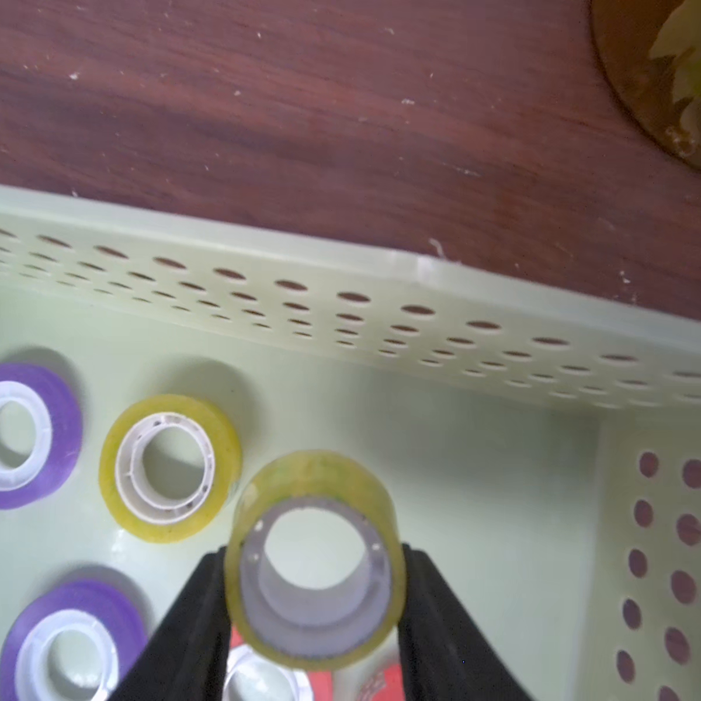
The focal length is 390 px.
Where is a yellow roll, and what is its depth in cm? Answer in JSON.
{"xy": [160, 519], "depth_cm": 14.6}
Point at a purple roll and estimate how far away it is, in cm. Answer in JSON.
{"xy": [1, 488], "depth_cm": 16.0}
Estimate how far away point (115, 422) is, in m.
0.151
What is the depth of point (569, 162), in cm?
17.3
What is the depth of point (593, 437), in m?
0.155
